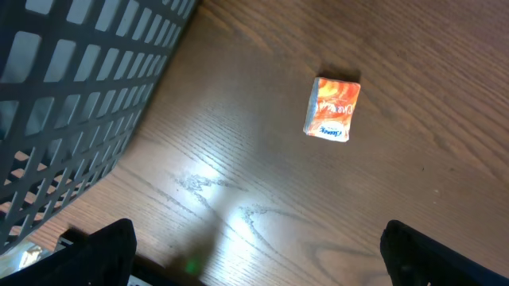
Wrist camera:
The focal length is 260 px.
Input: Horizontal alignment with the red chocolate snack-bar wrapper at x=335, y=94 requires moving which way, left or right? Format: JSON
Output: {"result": "right"}
